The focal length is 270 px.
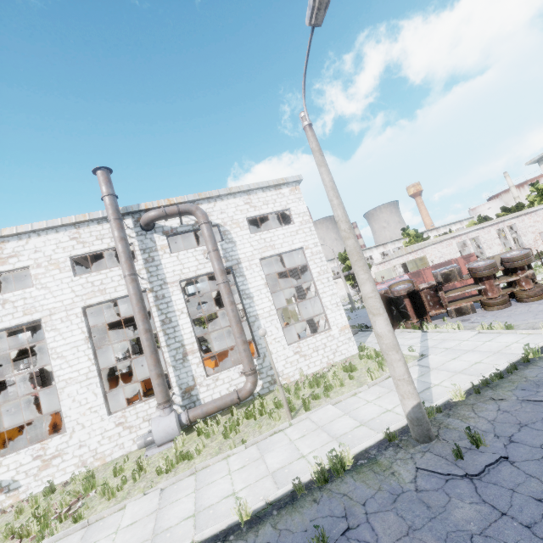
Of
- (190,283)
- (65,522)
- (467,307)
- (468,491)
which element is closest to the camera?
(468,491)

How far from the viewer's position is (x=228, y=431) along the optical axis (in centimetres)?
1039

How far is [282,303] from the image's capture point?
28203 mm

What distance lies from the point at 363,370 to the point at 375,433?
212 inches

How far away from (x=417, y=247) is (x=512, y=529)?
3239cm

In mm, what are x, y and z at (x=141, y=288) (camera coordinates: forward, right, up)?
(13609, -6528, -829)

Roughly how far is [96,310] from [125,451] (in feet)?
62.2

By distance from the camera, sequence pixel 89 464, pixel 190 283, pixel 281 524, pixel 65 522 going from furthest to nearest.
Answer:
pixel 190 283
pixel 89 464
pixel 65 522
pixel 281 524

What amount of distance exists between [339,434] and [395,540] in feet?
11.8

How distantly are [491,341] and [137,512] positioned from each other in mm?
13646

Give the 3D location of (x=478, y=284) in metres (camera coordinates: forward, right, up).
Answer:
(15.97, 12.15, -0.77)

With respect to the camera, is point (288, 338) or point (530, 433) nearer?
point (530, 433)

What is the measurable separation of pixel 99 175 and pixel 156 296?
21.0 feet

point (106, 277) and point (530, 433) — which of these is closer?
point (530, 433)

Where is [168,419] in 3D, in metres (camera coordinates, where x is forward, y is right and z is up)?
(11.54, -4.38, -6.29)

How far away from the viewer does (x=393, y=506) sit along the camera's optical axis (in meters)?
5.02

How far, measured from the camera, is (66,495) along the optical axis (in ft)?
29.3

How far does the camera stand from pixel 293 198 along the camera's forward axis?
55.3 ft

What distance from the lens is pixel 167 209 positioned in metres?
13.5

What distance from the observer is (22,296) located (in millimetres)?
12281

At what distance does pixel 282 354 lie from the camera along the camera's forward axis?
48.3 feet

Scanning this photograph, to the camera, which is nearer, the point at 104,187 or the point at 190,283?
the point at 104,187

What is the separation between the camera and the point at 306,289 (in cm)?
1967
